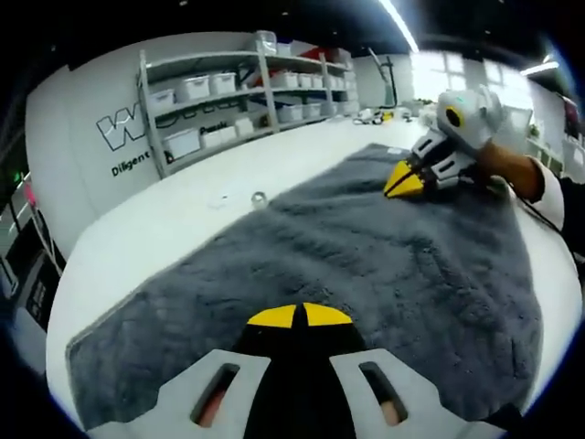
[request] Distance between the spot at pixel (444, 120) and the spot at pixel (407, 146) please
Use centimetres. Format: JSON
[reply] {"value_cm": 34.0}
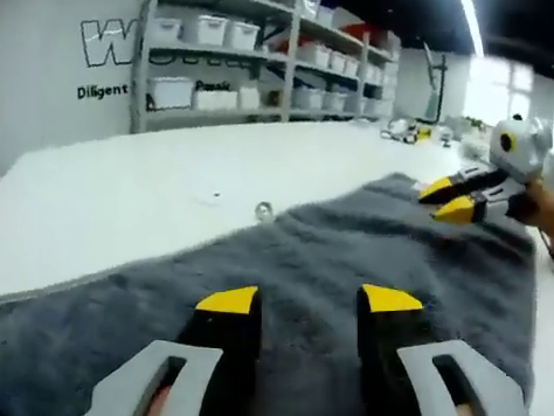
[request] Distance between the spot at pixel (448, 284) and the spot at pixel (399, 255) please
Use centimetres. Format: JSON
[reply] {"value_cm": 6.8}
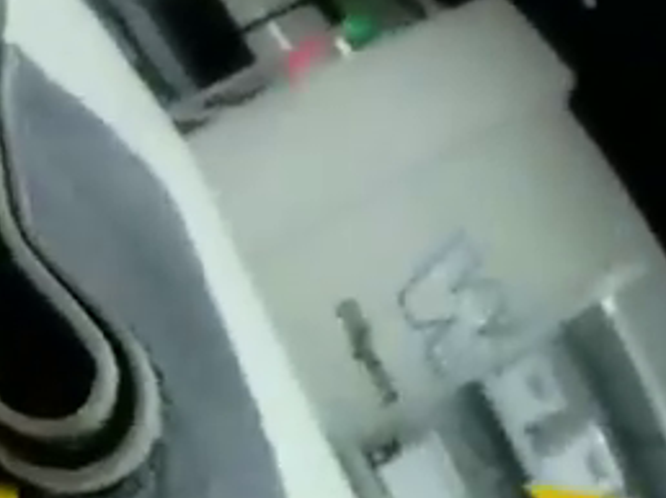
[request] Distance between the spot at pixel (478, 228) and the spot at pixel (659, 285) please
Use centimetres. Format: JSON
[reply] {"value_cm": 108.5}
